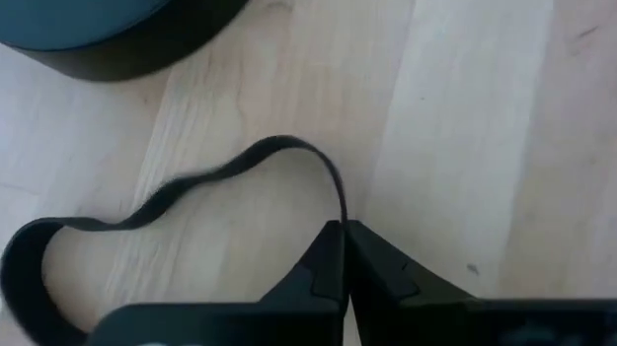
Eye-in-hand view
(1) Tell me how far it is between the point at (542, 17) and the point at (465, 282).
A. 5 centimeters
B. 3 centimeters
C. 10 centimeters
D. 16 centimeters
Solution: C.
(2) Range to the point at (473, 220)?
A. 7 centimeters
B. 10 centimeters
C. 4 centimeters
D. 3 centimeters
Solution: B.
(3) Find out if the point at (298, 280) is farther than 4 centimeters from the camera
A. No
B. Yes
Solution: B.
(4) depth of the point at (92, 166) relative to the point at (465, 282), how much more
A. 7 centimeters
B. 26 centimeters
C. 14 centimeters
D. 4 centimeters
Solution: D.
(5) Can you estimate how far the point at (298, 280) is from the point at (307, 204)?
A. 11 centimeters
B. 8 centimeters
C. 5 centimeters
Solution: C.
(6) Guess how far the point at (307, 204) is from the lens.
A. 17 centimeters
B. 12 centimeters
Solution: B.
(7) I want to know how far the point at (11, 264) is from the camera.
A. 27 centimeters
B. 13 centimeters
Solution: B.
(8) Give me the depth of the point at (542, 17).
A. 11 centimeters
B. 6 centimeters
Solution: A.
